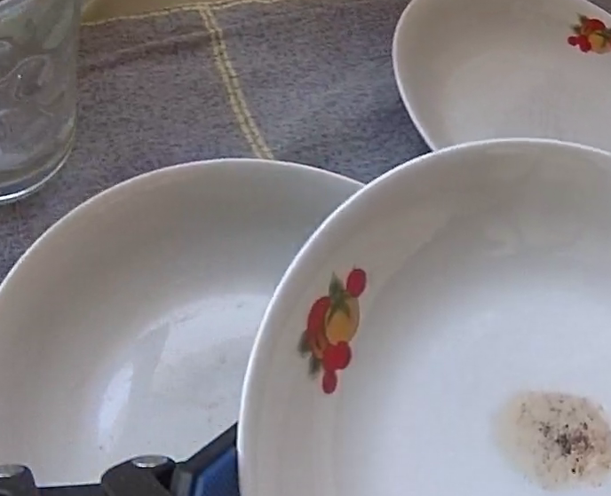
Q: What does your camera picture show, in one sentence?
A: It shows white dishes, some with a fruit design, and part of a clear glass on a grey cloth, with part of my gripper at the bottom edge.
Q: Is pixel (x=518, y=255) farther from the camera than the grey cloth at (x=246, y=90), or is it the other way around?
A: the grey cloth at (x=246, y=90)
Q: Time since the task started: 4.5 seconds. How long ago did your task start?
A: My task started 4.5 seconds ago.
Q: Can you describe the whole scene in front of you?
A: I see three white dishes on a grey cloth with yellow stitched lines, and two of them have a red and yellow fruit design. The dish nearest on the right has a brownish, speckled stain in it. Part of a clear glass is at the upper left, and black and blue gripper parts show at the bottom.
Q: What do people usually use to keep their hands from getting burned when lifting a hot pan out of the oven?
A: Oven mitts
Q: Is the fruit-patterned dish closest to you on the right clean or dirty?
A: Dirty, with a speckled brown stain
Q: Report the depth value at pixel (x=358, y=485).
A: Close to 14.7 cm.
Q: From where this photo was taken, how far away is the plain plate at (x=122, y=330)?
A: Around 21.1 cm.
